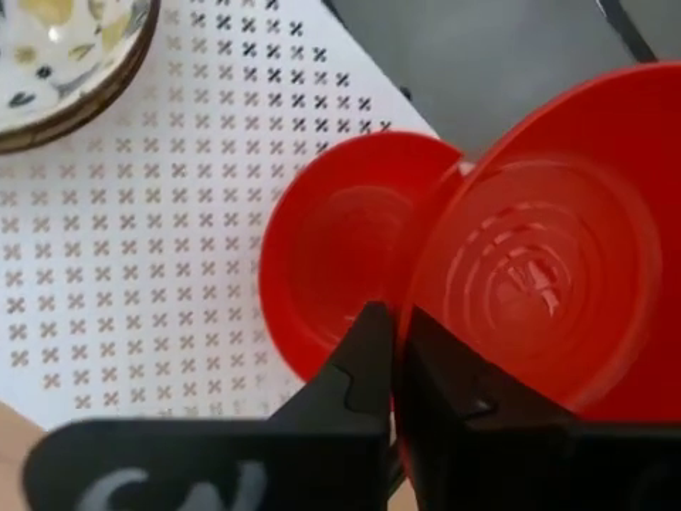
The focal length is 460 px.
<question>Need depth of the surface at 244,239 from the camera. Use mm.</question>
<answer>about 229 mm</answer>
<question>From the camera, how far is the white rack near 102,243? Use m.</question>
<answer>about 0.22 m</answer>
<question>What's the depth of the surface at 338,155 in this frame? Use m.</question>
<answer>about 0.20 m</answer>
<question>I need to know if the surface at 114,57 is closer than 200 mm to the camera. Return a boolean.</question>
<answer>true</answer>
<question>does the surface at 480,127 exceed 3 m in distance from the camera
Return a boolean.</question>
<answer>false</answer>
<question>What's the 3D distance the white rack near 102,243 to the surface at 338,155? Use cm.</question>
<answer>about 12 cm</answer>
